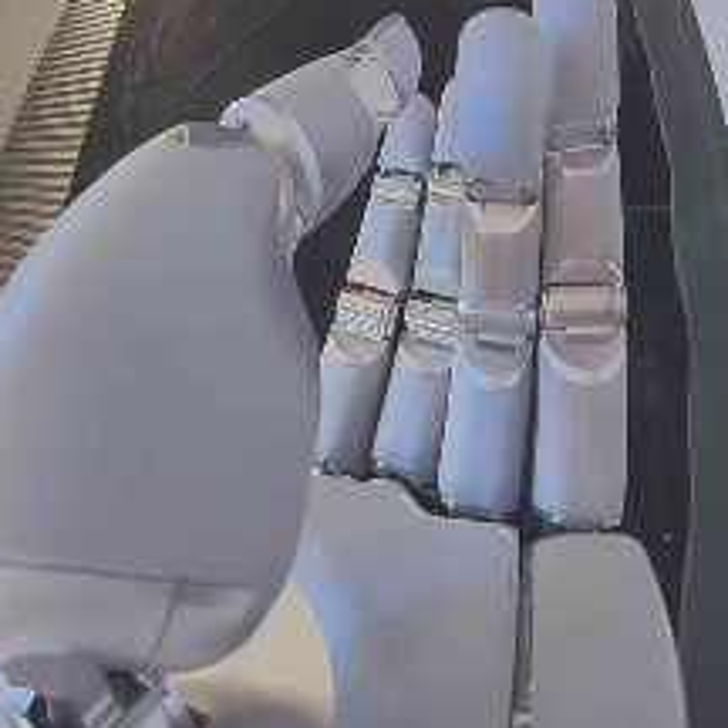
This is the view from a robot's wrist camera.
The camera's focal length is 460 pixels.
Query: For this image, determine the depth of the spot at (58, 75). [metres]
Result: It's 1.079 m away.
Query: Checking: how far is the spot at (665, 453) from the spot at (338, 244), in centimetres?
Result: 59.9 cm or so.
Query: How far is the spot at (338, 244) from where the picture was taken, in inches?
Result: Approximately 30.4 in.
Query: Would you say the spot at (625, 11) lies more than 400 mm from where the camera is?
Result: yes
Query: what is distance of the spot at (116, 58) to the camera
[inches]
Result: Roughly 40.1 in from the viewpoint.
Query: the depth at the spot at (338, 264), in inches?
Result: Around 30.0 in.
